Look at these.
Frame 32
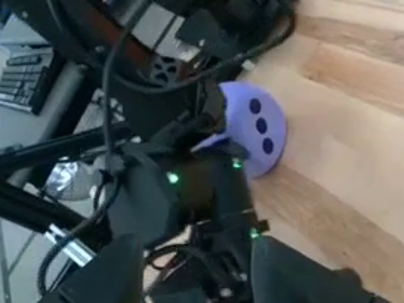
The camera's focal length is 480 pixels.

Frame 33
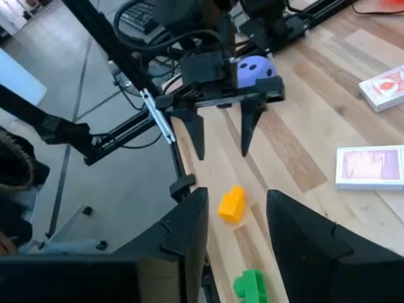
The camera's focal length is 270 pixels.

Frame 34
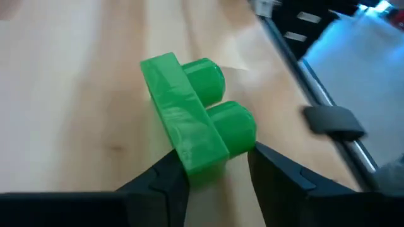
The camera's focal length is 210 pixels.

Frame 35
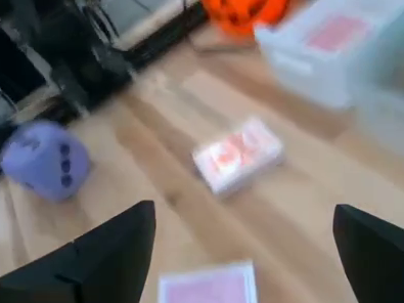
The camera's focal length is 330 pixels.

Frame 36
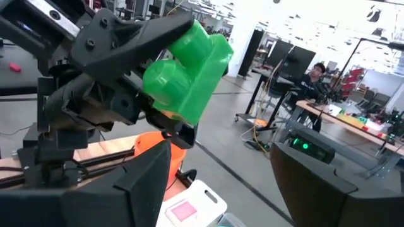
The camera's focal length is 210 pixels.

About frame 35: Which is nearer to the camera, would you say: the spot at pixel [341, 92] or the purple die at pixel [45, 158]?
It looks like the spot at pixel [341, 92] is nearer.
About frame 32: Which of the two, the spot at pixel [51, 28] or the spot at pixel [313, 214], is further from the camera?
The spot at pixel [313, 214] is further.
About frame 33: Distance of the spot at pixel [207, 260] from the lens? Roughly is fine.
Estimated at 45 centimetres.
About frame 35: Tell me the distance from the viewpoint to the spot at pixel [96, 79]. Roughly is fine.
Roughly 58 centimetres.
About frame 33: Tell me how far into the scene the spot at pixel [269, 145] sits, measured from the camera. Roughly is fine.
I'd say 53 centimetres.
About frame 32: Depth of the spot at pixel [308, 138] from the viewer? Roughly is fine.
Its depth is about 51 centimetres.
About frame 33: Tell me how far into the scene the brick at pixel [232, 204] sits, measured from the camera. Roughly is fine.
Close to 45 centimetres.
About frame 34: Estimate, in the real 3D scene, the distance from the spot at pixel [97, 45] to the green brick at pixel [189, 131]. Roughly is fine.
9 centimetres
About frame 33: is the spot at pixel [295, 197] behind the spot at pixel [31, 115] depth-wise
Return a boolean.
false
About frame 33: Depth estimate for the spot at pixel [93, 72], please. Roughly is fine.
386 centimetres or so.
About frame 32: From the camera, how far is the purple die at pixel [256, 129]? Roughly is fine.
Depth: 50 centimetres.
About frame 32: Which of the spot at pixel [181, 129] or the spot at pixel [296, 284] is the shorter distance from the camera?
The spot at pixel [296, 284], I think.
